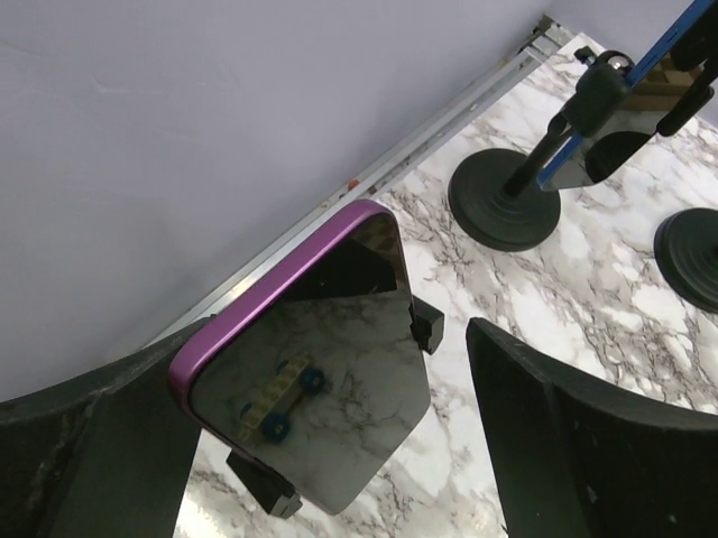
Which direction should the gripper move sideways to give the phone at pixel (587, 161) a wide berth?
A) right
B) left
B)
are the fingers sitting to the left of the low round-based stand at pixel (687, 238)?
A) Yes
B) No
A)
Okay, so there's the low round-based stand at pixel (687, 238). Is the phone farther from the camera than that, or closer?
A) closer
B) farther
A)
